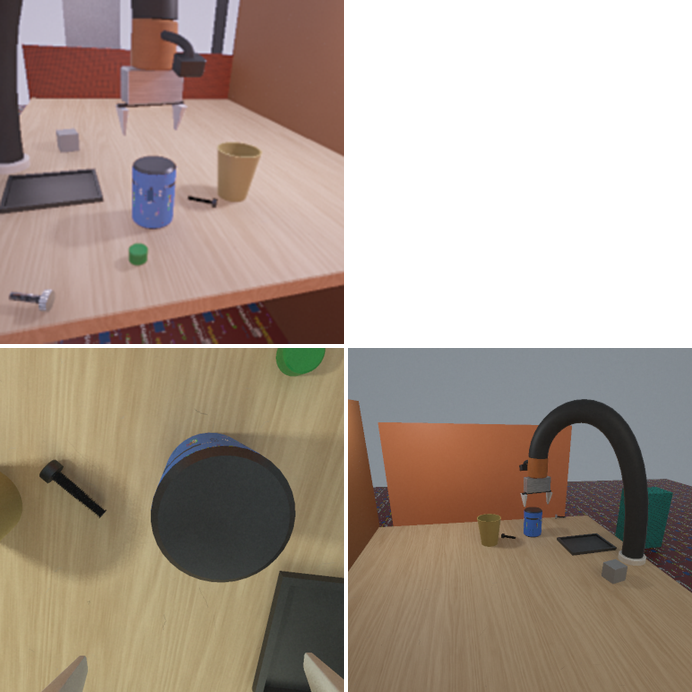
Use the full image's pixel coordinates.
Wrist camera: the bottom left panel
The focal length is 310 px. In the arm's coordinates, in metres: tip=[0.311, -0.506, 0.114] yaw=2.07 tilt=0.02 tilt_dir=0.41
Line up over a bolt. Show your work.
Bolt: at (69, 485)
Where the gripper would land: (190, 537)
Error right in the picture ≈ -0.097 m
Error up in the picture ≈ 0.054 m
Picture right, in the arm's axes = (cos(yaw), sin(yaw)) = (cos(2.07), sin(2.07)) = (-0.479, 0.878)
Picture up, in the arm's axes = (-sin(yaw), cos(yaw)) = (-0.878, -0.479)
Move = error right * picture right + error up * picture up = -0.097 * (-0.479, 0.878) + 0.054 * (-0.878, -0.479) = (-0.001, -0.111) m
New position = tip + move = (0.311, -0.506) + (-0.001, -0.111) = (0.310, -0.617) m
Distance to move = sqrt((-0.001)^2 + (-0.111)^2) = 0.111 m
Lined up to begin with (within 0.02 m)? 0.111 >= 0.02, so no
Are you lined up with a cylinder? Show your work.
Cylinder: at (301, 352)
Where the gripper would land: (190, 537)
Error right in the picture ≈ 0.079 m
Error up in the picture ≈ 0.144 m
Picture right, in the arm's axes = (cos(yaw), sin(yaw)) = (cos(2.07), sin(2.07)) = (-0.479, 0.878)
Picture up, in the arm's axes = (-sin(yaw), cos(yaw)) = (-0.878, -0.479)
Move = error right * picture right + error up * picture up = 0.079 * (-0.479, 0.878) + 0.144 * (-0.878, -0.479) = (-0.164, 0.000) m
New position = tip + move = (0.311, -0.506) + (-0.164, 0.000) = (0.147, -0.506) m
Distance to move = sqrt((-0.164)^2 + 0.000^2) = 0.164 m
Lined up (within 0.02 m)? 0.164 >= 0.02, so no
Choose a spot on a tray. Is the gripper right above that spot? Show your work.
Tray: at (342, 634)
Where the gripper would land: (190, 537)
Error right in the picture ≈ 0.144 m
Error up in the picture ≈ -0.104 m
Picture right, in the arm's axes = (cos(yaw), sin(yaw)) = (cos(2.07), sin(2.07)) = (-0.479, 0.878)
Picture up, in the arm's axes = (-sin(yaw), cos(yaw)) = (-0.878, -0.479)
Move = error right * picture right + error up * picture up = 0.144 * (-0.479, 0.878) + (-0.104) * (-0.878, -0.479) = (0.022, 0.176) m
New position = tip + move = (0.311, -0.506) + (0.022, 0.176) = (0.333, -0.330) m
Distance to move = sqrt(0.022^2 + 0.176^2) = 0.177 m
Lined up (within 0.02 m)? 0.177 >= 0.02, so no
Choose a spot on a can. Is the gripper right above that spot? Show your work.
Can: at (221, 509)
Where the gripper would land: (190, 537)
Error right in the picture ≈ 0.016 m
Error up in the picture ≈ 0.061 m
Picture right, in the arm's axes = (cos(yaw), sin(yaw)) = (cos(2.07), sin(2.07)) = (-0.479, 0.878)
Picture up, in the arm's axes = (-sin(yaw), cos(yaw)) = (-0.878, -0.479)
Move = error right * picture right + error up * picture up = 0.016 * (-0.479, 0.878) + 0.061 * (-0.878, -0.479) = (-0.061, -0.015) m
New position = tip + move = (0.311, -0.506) + (-0.061, -0.015) = (0.250, -0.521) m
Distance to move = sqrt((-0.061)^2 + (-0.015)^2) = 0.063 m
Lined up (within 0.02 m)? 0.063 >= 0.02, so no
